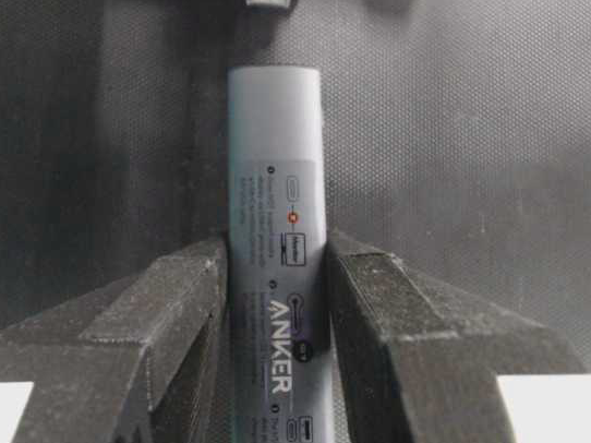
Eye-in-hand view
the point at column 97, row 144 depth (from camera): 177 millimetres.
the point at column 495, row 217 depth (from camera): 183 millimetres.
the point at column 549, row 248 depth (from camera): 183 millimetres.
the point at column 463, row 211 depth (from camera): 183 millimetres.
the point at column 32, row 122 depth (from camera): 176 millimetres.
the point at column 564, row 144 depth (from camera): 189 millimetres.
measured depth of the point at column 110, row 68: 181 millimetres.
